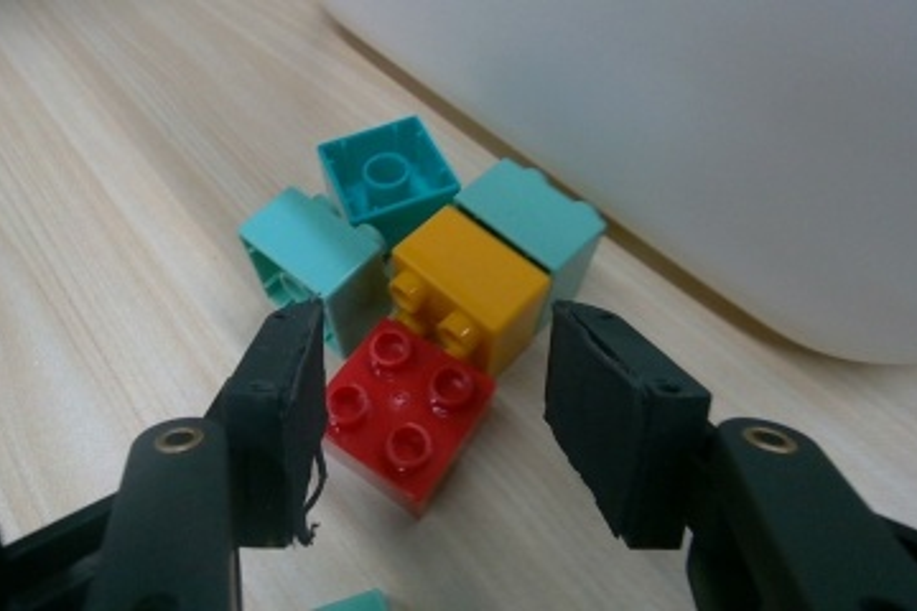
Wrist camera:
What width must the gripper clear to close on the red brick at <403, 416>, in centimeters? Measured across, the red brick at <403, 416> comes to 3 cm.
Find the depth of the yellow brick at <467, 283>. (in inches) Relative to the camera, the yellow brick at <467, 283> sits at a depth of 5 in.
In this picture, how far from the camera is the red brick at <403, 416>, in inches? Along the camera's viewing axis, the red brick at <403, 416> is 5 in out.
